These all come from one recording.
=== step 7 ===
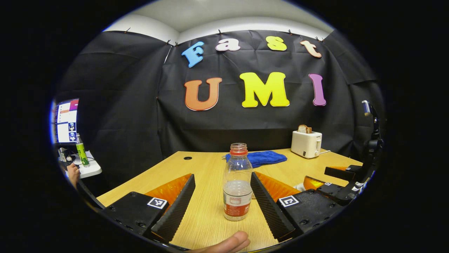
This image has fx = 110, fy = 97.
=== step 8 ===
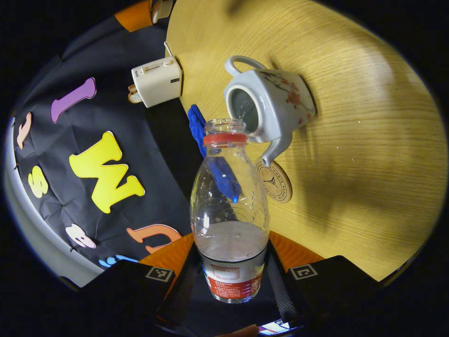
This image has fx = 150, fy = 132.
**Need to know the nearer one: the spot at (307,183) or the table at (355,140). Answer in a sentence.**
I'd say the table at (355,140).

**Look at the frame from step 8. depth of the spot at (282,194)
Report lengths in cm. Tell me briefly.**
26.2 centimeters, roughly.

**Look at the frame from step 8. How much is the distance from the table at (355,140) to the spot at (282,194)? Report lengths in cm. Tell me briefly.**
Best guess: 18.6 centimeters.

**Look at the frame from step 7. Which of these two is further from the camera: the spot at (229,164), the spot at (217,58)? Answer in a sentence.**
The more distant is the spot at (217,58).

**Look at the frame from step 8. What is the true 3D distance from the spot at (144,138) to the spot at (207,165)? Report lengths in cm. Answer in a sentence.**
It's about 61.0 centimeters.

